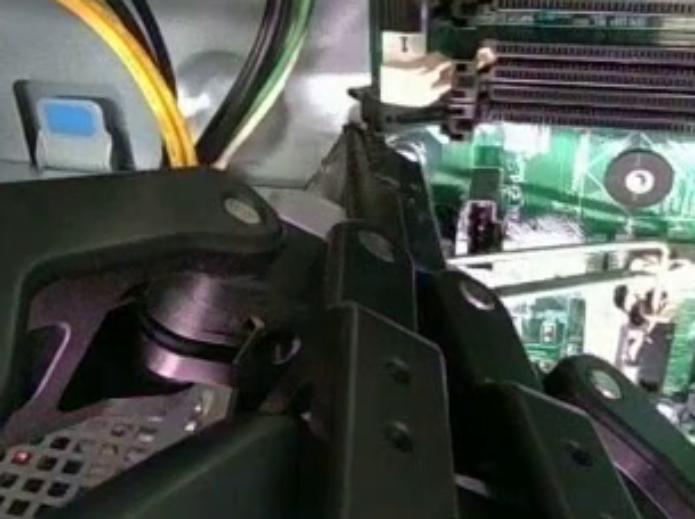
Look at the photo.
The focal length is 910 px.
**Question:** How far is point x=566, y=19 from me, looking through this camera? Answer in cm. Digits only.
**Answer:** 15.4

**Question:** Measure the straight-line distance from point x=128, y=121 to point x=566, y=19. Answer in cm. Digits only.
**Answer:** 9.6

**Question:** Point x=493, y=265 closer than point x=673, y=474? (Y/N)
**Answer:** N

